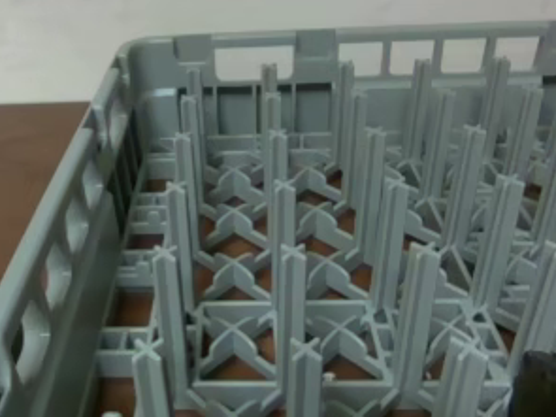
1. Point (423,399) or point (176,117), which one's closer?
point (423,399)
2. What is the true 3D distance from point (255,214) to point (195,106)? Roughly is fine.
3 inches
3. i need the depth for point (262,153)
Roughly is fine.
18 inches
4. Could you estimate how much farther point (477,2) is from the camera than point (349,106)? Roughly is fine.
5 inches
